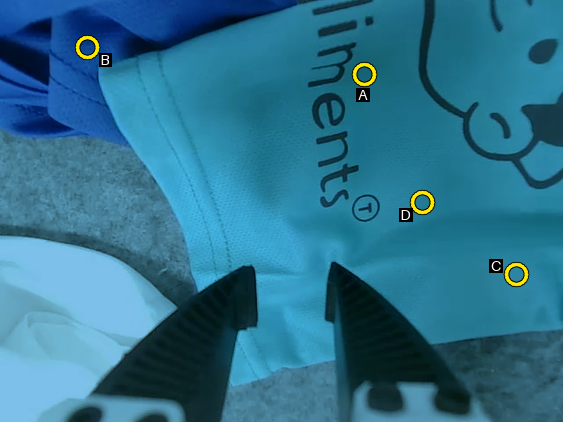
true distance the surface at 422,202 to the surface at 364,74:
0.06 meters
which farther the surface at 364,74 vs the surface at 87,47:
The surface at 364,74
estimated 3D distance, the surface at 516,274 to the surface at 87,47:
0.18 meters
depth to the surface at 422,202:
0.17 meters
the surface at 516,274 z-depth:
0.17 meters
